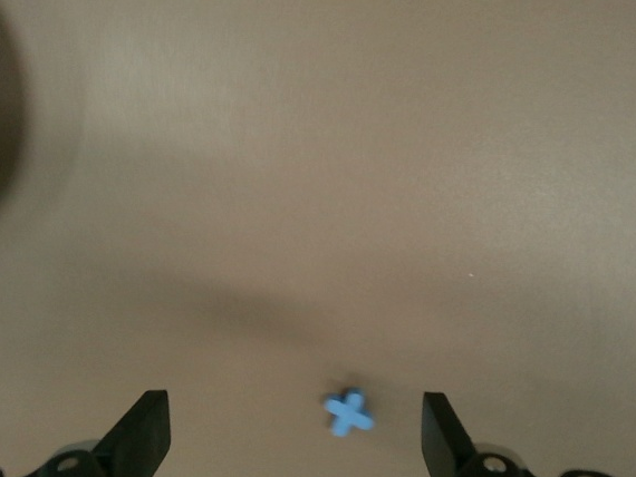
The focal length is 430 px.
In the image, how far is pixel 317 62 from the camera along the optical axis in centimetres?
23.7

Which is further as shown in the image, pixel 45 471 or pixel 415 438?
pixel 415 438

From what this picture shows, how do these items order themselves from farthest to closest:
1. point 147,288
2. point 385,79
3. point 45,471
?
point 147,288, point 385,79, point 45,471

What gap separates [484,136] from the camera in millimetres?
236

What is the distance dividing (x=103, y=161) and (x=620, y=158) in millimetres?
289

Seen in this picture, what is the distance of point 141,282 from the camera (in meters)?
0.257

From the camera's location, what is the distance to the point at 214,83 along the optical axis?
9.51 inches

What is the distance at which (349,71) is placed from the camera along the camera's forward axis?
23.7cm

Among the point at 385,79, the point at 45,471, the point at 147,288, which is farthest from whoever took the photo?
the point at 147,288

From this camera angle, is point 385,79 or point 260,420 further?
point 260,420

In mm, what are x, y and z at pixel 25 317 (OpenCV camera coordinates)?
(-180, 48, 264)

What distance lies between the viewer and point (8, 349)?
0.878 feet

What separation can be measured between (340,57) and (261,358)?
17.8cm

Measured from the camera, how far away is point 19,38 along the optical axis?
24.5cm

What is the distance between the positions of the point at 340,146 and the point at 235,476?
0.701ft

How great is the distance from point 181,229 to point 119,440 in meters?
0.152

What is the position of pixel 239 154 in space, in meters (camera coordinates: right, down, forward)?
(-0.044, -0.047, 0.245)

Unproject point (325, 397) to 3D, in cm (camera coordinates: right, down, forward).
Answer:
(0.4, 9.6, 25.9)

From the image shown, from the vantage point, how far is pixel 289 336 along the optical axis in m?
0.255

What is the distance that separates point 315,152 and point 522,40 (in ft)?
0.408

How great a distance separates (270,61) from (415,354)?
186 mm

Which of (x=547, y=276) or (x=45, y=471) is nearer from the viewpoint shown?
(x=45, y=471)

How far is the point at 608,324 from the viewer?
24.3 cm
